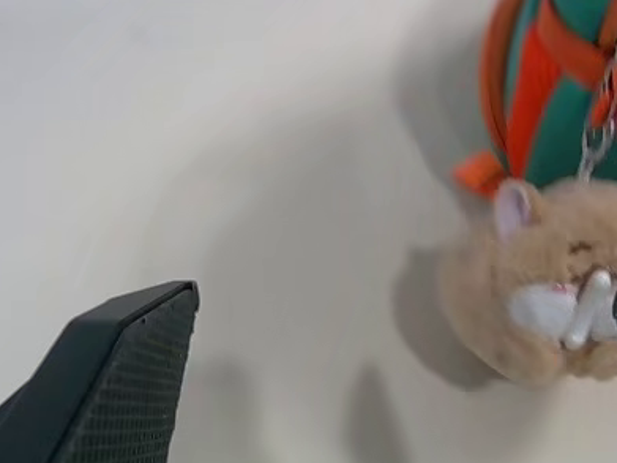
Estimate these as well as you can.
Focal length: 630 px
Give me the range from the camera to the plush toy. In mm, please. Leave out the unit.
157
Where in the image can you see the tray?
Can't see any tray
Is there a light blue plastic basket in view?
No
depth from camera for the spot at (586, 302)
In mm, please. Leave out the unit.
155
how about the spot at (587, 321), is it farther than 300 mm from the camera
No
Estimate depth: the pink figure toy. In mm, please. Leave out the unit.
Not in view
